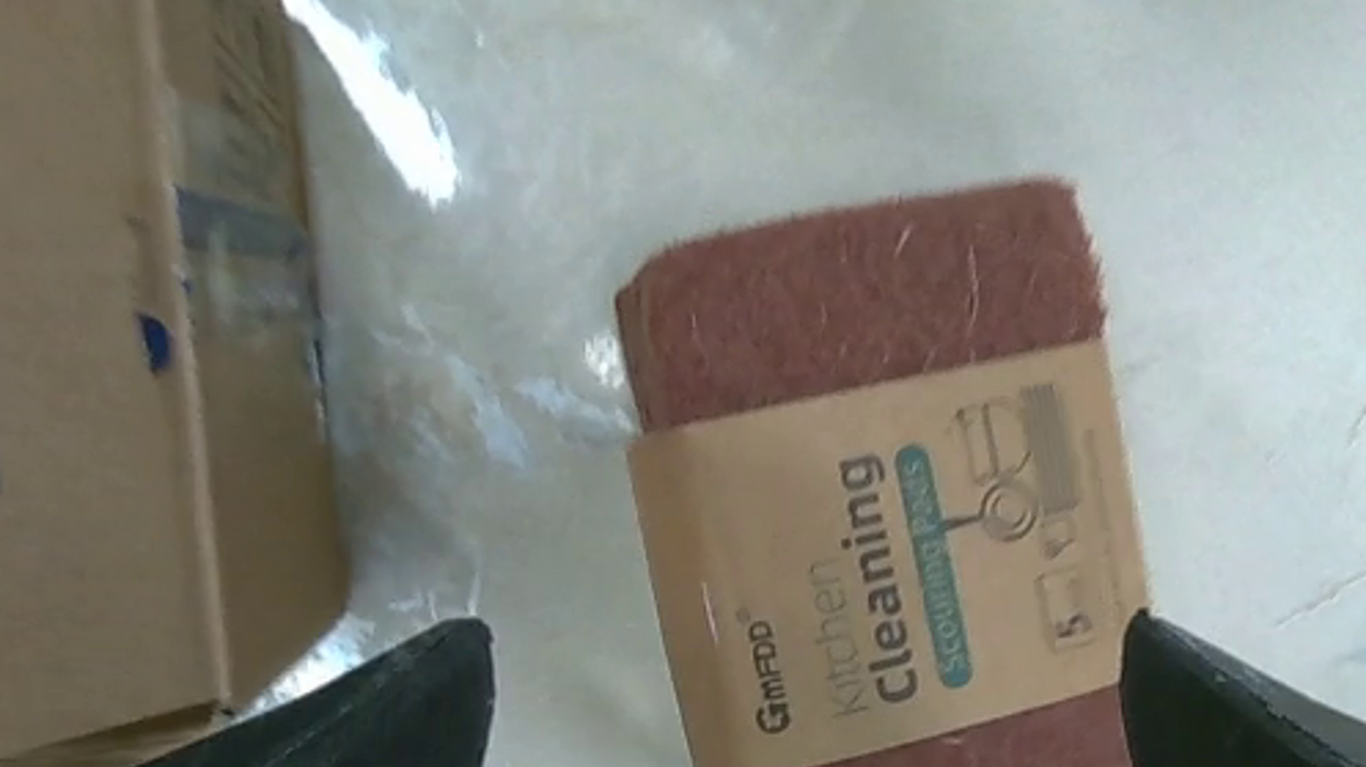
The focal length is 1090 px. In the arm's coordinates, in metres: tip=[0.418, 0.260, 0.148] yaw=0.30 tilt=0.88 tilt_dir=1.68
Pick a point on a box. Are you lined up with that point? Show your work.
Box: at (127, 534)
Spot straight below the gripper: (725, 594)
Offset right in the image ≈ -0.095 m
Offset up in the image ≈ 0.014 m
Image right, in the arm's axes = (cos(yaw), sin(yaw)) = (cos(0.30), sin(0.30)) = (0.955, 0.296)
Image up, in the arm's axes = (-sin(yaw), cos(yaw)) = (-0.296, 0.955)
Move = offset right × image right + offset up × image up = -0.095 × (0.955, 0.296) + 0.014 × (-0.296, 0.955) = (-0.095, -0.015) m
Target = tip + move = (0.418, 0.260) + (-0.095, -0.015) = (0.323, 0.245) m
Distance to move = √((-0.095)² + (-0.015)²) = 0.096 m
Lined up (within 0.02 m)? 0.096 ≥ 0.02, so no
